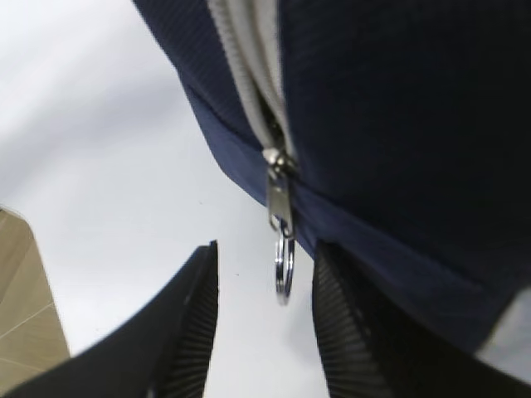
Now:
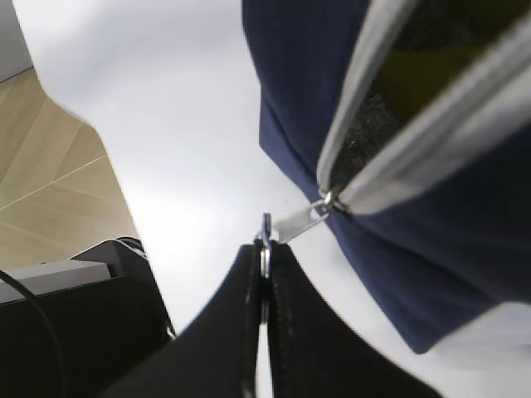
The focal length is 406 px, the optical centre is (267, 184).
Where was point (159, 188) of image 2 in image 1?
[90, 276]
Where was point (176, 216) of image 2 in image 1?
[107, 307]
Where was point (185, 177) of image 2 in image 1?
[119, 259]
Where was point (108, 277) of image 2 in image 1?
out of view
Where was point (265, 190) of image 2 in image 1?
hidden
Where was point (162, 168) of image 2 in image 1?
[94, 253]
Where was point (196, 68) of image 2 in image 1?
[134, 145]
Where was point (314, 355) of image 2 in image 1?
on the gripper
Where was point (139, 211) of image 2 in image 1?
[65, 306]
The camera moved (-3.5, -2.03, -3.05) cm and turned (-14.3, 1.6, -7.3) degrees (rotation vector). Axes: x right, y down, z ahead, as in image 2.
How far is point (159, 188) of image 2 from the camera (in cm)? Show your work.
Match in image 1: (90, 276)
Lens distortion: small
Without the rotation = (90, 276) rotated by (14.3, -1.6, 7.3) degrees = (76, 150)
Shift in x = 76 - 159 = -83 px
Pixels from centre = 76 - 267 = -191 px
Depth = (focal length × move right - pixels from centre × move ahead) / shift = (406 × (-3.5) - (-191) × (-3.05)) / (-83) = (-1421 - 582.55) / (-83) = -2003.55 / (-83) = 24.1 cm
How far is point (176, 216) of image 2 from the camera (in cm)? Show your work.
Match in image 1: (107, 307)
Lens distortion: small
Without the rotation = (107, 307) rotated by (14.3, -1.6, 7.3) degrees = (92, 182)
Shift in x = 92 - 176 = -84 px
Pixels from centre = 92 - 267 = -175 px
Depth = (focal length × move right - pixels from centre × move ahead) / shift = (406 × (-3.5) - (-175) × (-3.05)) / (-84) = (-1421 - 533.75) / (-84) = -1954.75 / (-84) = 23.3 cm
